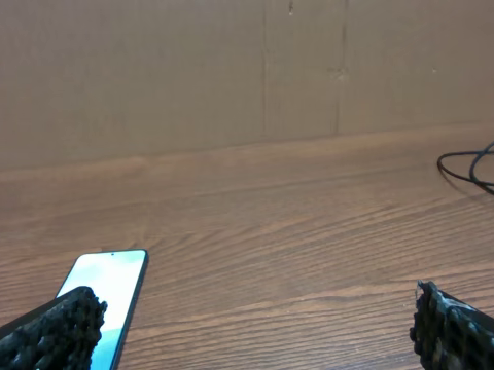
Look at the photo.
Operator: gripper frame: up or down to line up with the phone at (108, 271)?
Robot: down
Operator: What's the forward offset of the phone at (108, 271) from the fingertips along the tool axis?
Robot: 19.4 cm
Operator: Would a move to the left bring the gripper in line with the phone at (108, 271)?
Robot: yes
